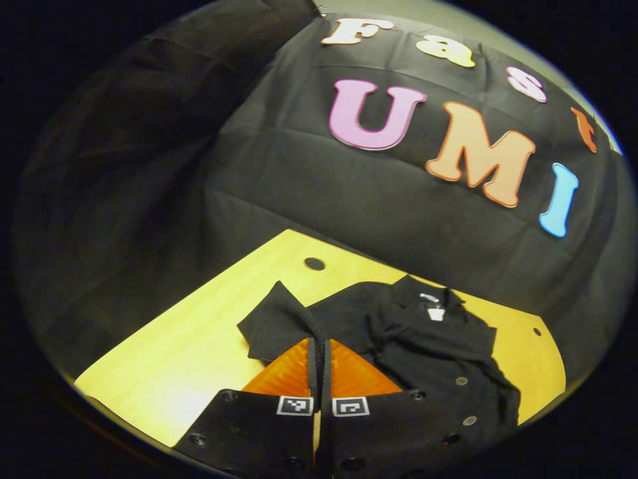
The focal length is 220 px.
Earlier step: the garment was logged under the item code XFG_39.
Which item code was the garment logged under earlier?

The garment was logged under item code XFG_39.

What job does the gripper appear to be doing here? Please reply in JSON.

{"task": "handling a garment laid out on a table, possibly to fold it"}

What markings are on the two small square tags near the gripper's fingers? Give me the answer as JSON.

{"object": "square tags on the gripper", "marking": "black and white blocky patterns, like fiducial markers"}

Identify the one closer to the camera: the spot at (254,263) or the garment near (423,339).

The garment near (423,339).

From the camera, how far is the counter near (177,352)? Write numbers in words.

Nineteen centimetres.

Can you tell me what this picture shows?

A fisheye view shows a gripper with orange fingers over a black garment on a yellowish wooden table, with colorful letters on a dark cloth backdrop behind it.

